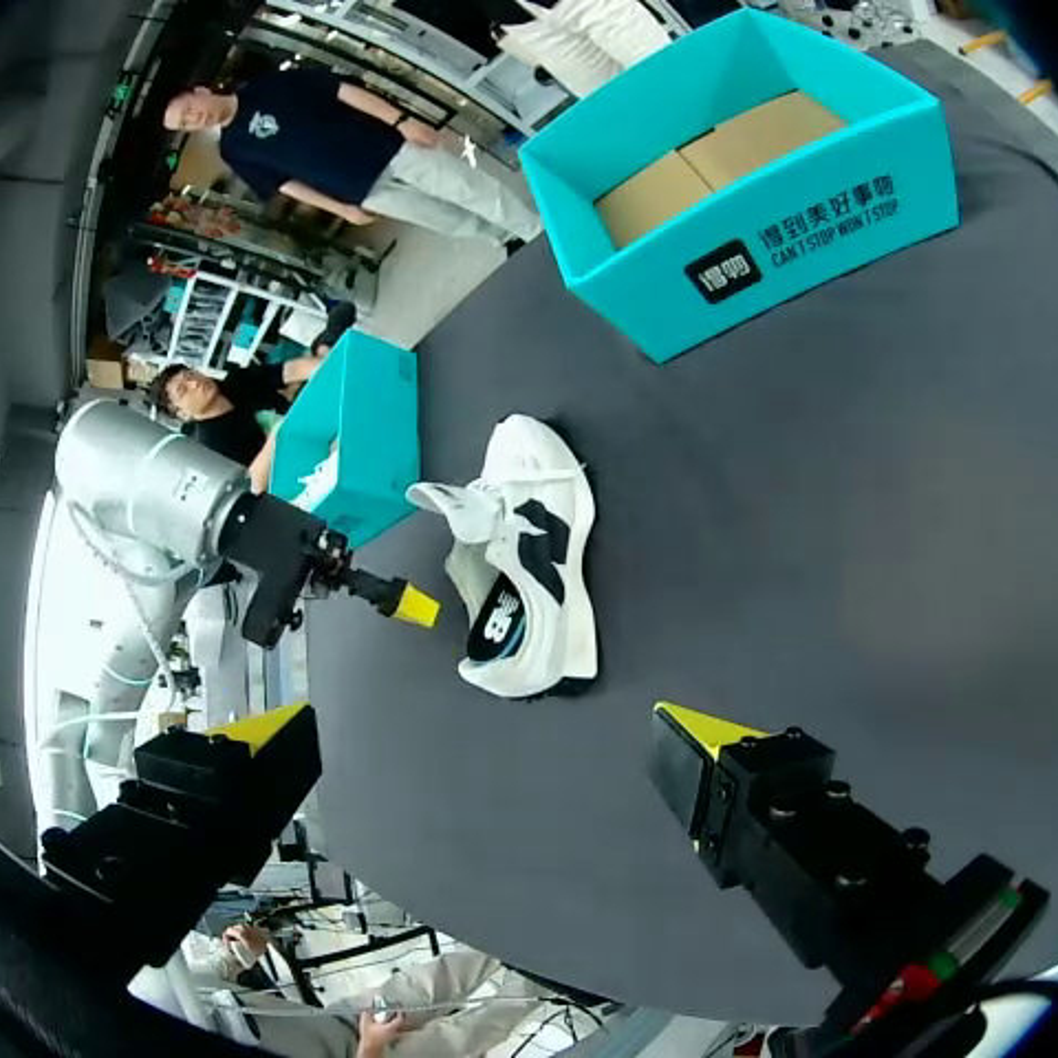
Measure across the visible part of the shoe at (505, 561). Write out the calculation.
True size ≈ 13.5 cm
Edge pixels: (452, 577), (588, 538)
Size in the image = √((588 − 452)² + (577 − 538)²) = 141 px
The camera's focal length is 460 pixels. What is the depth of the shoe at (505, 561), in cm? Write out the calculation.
Depth = focal length × true size ÷ size in the image = 460 × 13.5 ÷ 141 = 44.0 cm
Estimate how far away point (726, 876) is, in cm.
6.0
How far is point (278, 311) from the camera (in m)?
3.154
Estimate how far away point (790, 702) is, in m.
0.277
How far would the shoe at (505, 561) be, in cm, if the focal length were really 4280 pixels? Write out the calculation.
Depth = focal length × true size ÷ size in the image = 4280 × 13.5 ÷ 141 = 409.8 cm
